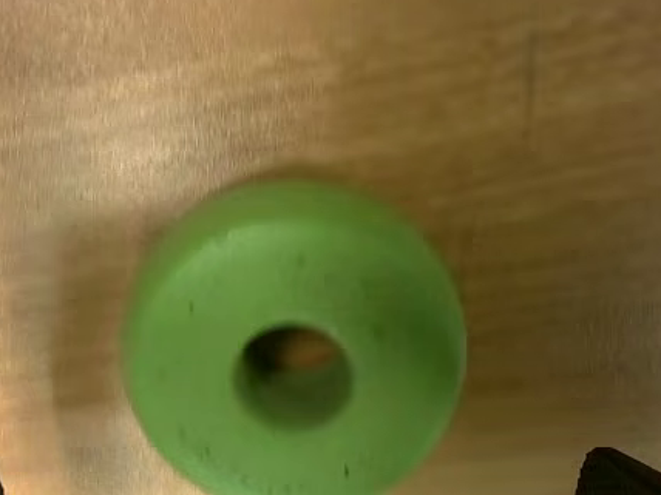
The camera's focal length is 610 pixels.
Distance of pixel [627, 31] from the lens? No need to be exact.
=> The depth is 95 millimetres.
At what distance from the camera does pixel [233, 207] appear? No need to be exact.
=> About 85 millimetres.
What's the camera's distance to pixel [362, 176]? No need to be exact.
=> Its depth is about 98 millimetres.
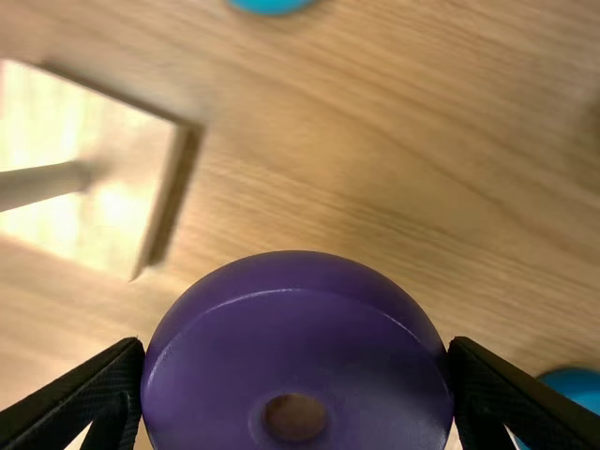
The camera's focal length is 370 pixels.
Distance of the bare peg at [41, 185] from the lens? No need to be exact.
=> The depth is 150 millimetres.
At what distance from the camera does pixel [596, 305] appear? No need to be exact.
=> About 199 millimetres.
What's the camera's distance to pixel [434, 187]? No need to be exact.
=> Its depth is about 186 millimetres.
